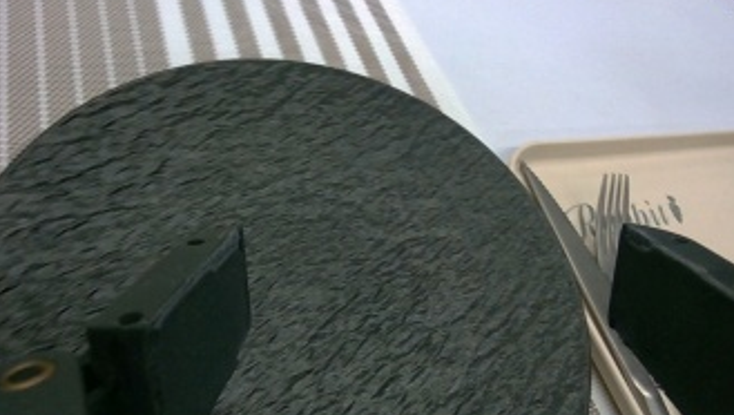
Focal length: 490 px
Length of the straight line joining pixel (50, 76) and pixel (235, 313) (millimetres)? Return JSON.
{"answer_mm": 181}
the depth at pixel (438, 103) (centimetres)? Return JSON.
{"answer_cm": 27.9}
